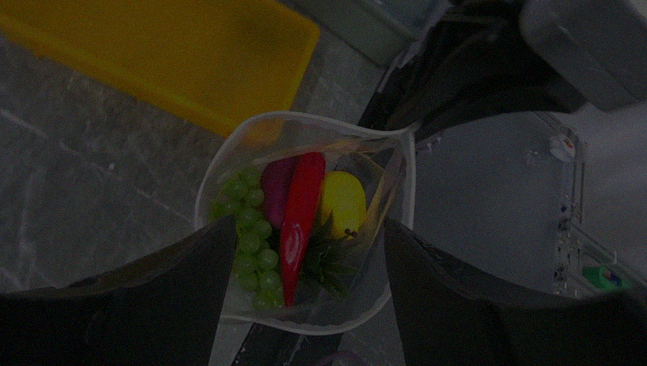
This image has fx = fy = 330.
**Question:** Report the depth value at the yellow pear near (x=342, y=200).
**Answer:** The yellow pear near (x=342, y=200) sits about 13in away.

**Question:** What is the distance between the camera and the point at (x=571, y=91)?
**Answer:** The depth is 5in.

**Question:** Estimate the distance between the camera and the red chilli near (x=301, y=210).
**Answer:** Estimated at 12in.

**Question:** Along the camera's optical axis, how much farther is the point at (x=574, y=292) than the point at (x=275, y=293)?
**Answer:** Looks like 15in.

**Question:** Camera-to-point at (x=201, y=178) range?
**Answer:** It's roughly 18in from the lens.

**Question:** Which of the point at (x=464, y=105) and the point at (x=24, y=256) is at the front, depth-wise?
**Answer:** That's the point at (x=464, y=105).

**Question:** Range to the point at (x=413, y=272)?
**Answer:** That's 4in.

